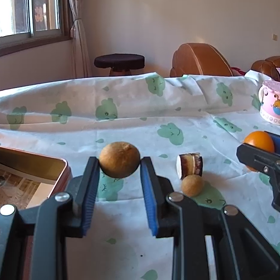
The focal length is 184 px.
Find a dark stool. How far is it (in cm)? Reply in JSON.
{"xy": [119, 61], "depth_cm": 192.4}
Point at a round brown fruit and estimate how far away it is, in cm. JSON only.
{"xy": [119, 159], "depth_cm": 11.0}
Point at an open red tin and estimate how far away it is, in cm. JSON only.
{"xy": [57, 166], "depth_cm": 19.0}
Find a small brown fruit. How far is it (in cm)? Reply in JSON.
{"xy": [192, 185], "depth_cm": 18.0}
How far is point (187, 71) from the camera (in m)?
1.46
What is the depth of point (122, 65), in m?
1.96
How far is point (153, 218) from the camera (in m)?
0.07
